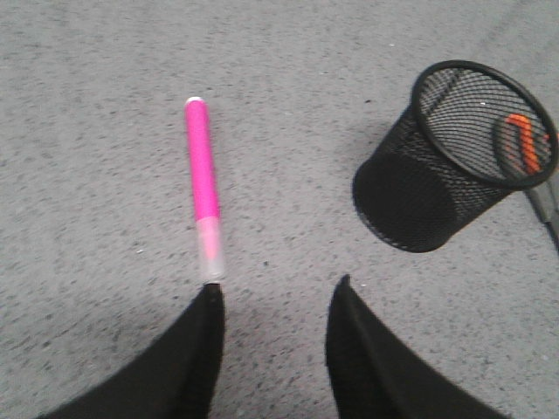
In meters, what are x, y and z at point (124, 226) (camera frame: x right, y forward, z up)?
(-0.093, 0.259, -0.021)

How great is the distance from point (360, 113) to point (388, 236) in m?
0.11

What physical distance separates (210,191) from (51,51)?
6.34 inches

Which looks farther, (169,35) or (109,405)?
(169,35)

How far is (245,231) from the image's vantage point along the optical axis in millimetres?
277

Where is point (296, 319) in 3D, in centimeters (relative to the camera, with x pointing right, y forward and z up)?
(1.0, 25.6, -7.5)

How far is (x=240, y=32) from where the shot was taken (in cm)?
36.9

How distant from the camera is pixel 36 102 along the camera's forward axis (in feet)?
0.94

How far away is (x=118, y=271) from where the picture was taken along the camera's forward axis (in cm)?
24.5

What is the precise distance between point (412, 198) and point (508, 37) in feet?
1.04

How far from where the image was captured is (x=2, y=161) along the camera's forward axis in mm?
261

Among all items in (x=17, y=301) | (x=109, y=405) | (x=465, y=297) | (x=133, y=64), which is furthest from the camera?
(x=133, y=64)

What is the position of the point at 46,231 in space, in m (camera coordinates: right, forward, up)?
(-0.133, 0.247, -0.022)

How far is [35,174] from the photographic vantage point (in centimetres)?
26.2

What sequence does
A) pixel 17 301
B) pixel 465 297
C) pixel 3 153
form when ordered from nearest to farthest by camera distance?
pixel 17 301 → pixel 3 153 → pixel 465 297

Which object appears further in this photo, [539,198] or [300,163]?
[539,198]

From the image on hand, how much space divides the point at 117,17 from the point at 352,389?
0.34m

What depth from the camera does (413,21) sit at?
0.44 meters

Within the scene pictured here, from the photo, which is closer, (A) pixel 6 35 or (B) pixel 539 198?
(A) pixel 6 35

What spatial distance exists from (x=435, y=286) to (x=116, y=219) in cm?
21.0

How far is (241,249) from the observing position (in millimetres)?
270

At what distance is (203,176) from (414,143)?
12.9cm

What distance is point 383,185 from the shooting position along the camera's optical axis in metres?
0.28
